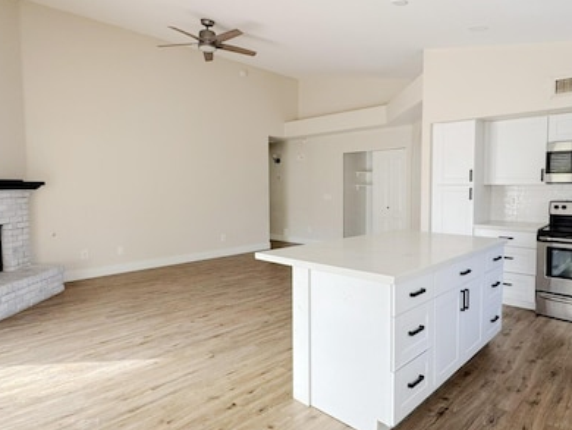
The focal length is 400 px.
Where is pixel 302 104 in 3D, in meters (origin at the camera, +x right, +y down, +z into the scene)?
(0.39, -2.38, 8.54)

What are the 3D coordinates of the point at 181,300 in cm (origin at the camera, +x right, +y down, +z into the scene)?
(-119, 98, 473)

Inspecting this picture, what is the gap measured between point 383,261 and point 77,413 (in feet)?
6.63

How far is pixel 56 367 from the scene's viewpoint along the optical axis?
10.2 feet

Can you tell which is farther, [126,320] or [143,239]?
[143,239]

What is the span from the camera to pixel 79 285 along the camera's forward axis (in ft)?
18.1

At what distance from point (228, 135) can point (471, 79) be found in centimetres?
437

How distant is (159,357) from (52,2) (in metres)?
4.57

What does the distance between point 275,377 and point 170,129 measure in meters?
4.90

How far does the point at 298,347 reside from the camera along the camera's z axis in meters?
2.50

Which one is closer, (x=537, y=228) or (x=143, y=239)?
(x=537, y=228)

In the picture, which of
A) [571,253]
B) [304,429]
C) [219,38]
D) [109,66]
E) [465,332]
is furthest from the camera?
[109,66]

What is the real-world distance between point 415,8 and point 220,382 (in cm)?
351

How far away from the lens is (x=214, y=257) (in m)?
7.32

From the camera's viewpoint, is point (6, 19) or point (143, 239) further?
point (143, 239)

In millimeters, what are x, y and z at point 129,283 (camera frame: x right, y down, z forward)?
(-2071, 916, 5531)

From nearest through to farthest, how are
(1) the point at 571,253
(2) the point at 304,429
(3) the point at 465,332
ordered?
(2) the point at 304,429 < (3) the point at 465,332 < (1) the point at 571,253

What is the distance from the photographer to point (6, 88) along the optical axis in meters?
4.99

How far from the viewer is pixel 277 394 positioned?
2.62 meters

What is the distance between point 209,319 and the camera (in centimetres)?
406

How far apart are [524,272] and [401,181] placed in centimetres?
339

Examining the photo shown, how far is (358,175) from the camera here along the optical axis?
8.04m

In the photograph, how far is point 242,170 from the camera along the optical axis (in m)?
7.68
